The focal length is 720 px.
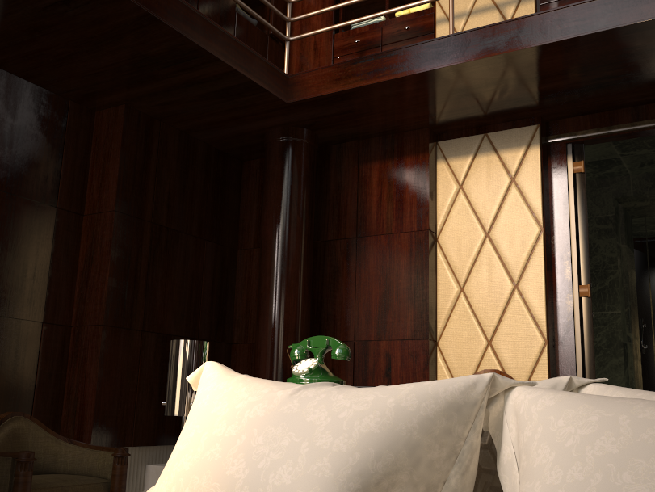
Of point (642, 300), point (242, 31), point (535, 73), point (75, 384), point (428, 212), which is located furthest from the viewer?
point (642, 300)

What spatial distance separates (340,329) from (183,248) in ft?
3.42

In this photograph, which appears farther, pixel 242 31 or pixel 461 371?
pixel 242 31

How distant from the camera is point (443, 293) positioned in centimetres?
397

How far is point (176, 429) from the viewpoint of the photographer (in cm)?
405

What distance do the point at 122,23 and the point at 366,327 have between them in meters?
2.05

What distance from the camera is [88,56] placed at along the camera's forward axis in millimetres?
3404

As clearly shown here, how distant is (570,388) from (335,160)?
3271mm

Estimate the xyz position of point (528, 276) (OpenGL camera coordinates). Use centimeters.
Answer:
(105, -16, -375)

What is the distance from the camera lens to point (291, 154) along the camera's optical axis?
164 inches

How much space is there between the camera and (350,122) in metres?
4.10

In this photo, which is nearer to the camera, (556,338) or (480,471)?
(480,471)

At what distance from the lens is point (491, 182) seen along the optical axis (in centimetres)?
395

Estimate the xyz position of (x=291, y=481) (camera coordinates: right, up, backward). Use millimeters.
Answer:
(-41, -273, -833)

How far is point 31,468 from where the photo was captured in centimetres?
258

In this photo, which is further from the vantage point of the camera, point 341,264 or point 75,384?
point 341,264

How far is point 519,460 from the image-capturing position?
82 cm

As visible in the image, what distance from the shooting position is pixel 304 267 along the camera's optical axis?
4.06 metres

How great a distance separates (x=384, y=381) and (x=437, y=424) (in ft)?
10.3

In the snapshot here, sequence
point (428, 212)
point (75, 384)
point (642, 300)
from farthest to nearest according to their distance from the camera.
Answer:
point (642, 300), point (428, 212), point (75, 384)

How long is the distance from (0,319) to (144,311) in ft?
2.45

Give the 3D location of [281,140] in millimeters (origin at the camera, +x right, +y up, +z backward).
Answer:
(-269, 614, -4185)

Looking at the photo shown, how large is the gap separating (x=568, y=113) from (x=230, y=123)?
1888 mm
